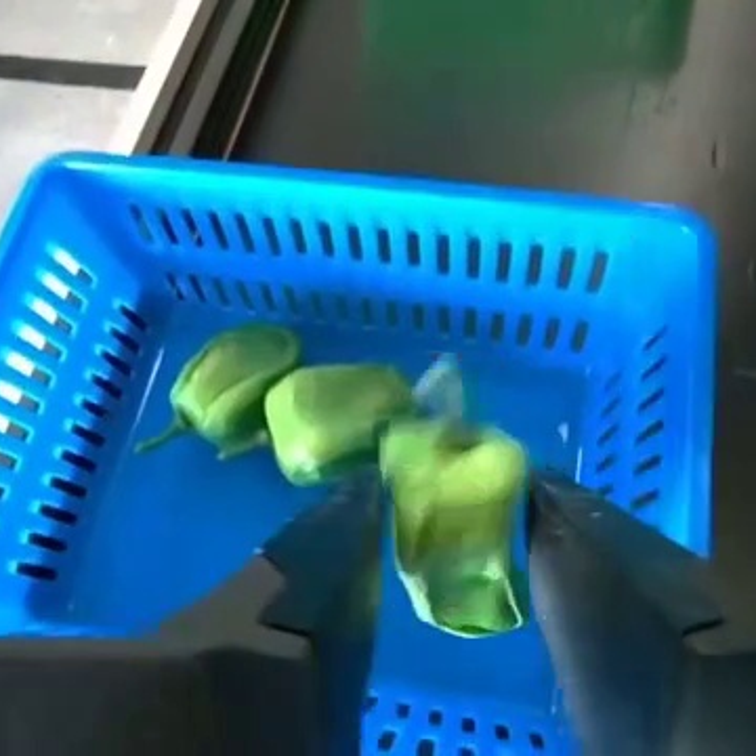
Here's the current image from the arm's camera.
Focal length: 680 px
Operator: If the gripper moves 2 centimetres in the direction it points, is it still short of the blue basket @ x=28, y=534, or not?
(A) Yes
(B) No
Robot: (A)
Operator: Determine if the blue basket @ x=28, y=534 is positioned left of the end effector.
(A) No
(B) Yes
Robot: (B)
